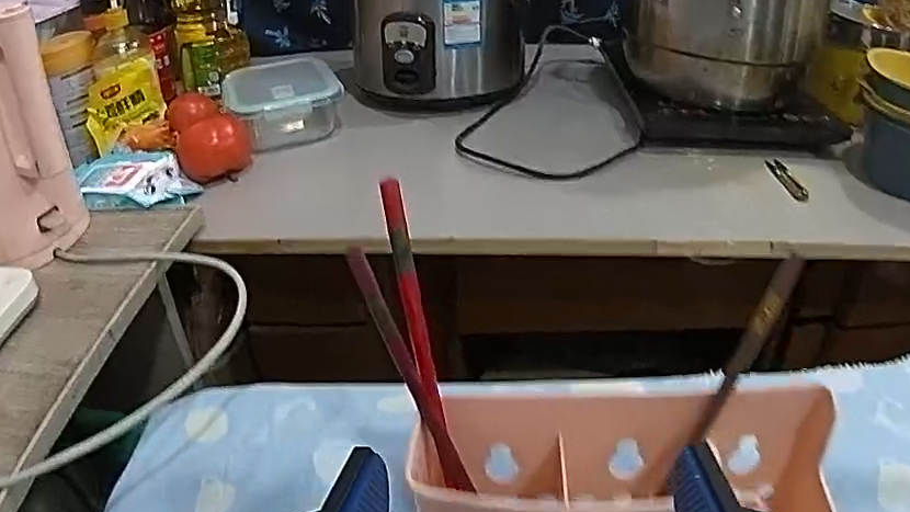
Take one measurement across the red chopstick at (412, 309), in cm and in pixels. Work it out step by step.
True size ≈ 9.5 cm
Endpoints: (387, 179), (432, 405)
Apparent size = √((432 - 387)² + (405 - 179)²) = 230 px
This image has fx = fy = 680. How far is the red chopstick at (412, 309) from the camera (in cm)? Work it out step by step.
Depth = focal length · true size / apparent size = 680 · 9.5 / 230 = 28.1 cm
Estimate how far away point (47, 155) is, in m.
0.453
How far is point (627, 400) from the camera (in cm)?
29.1
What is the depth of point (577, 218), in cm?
65.2
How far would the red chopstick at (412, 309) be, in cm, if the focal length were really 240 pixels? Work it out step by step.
Depth = focal length · true size / apparent size = 240 · 9.5 / 230 = 9.9 cm
